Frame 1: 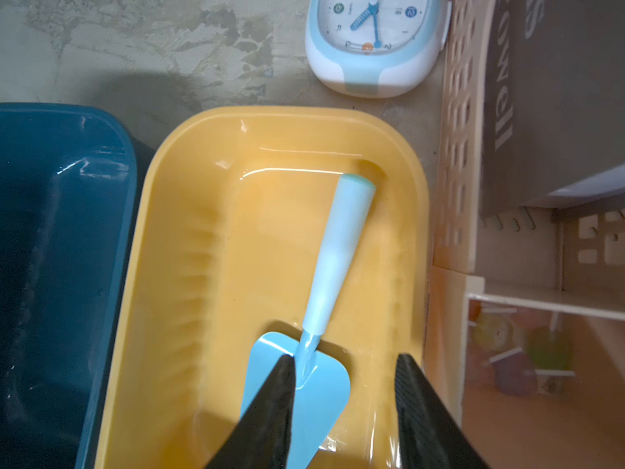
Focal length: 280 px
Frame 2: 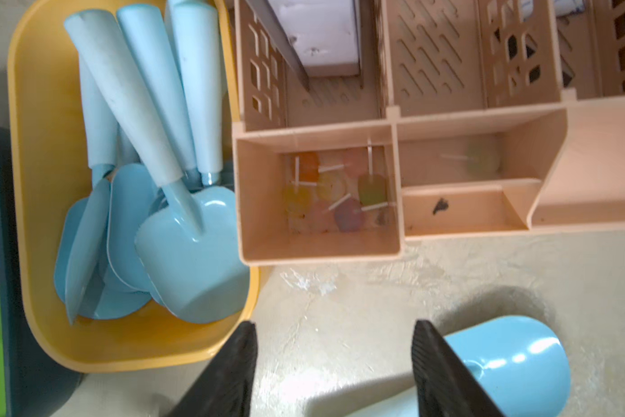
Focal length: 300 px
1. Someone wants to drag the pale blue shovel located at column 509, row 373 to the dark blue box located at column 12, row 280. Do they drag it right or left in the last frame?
left
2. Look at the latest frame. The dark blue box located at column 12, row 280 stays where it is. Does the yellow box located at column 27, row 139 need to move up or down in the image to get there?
down
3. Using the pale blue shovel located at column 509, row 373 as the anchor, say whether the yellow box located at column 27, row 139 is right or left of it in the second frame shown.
left
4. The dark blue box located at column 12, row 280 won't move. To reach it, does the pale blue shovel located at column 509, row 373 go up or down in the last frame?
up
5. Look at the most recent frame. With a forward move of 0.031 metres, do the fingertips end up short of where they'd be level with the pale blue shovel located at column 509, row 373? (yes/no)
Yes.
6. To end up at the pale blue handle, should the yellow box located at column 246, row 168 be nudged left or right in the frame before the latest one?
right
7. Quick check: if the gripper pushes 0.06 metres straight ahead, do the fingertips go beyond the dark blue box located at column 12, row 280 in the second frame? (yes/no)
No.
